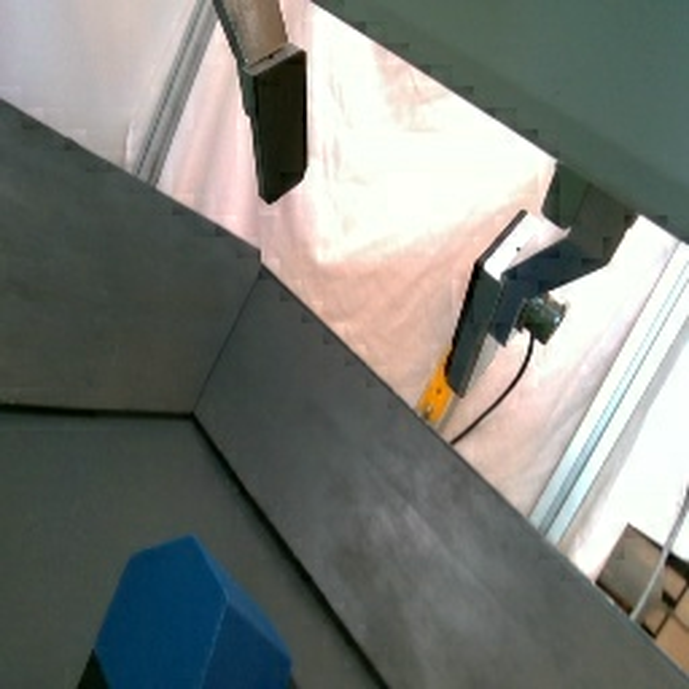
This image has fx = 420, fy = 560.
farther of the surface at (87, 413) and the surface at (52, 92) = The surface at (52, 92)
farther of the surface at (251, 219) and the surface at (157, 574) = The surface at (251, 219)
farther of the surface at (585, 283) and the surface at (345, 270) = The surface at (345, 270)
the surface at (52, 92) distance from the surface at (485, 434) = 0.92 m
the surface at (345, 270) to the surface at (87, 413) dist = 0.40 m
